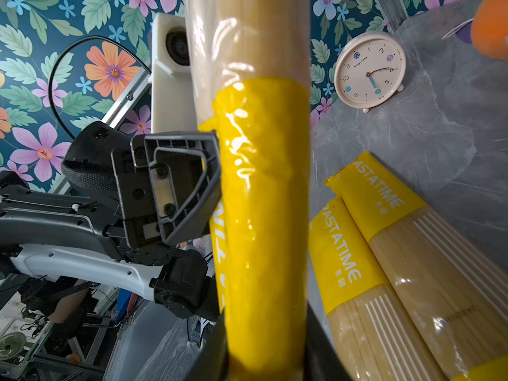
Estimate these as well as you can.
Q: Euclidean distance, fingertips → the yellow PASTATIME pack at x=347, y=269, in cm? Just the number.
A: 20.6
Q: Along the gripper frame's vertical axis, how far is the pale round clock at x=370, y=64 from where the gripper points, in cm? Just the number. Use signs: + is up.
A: 9.5
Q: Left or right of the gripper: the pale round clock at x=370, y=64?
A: right
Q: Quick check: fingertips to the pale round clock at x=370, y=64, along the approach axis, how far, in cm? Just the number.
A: 39.0
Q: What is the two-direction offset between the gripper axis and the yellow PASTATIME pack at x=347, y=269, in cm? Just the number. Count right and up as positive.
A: 10.4, -12.1
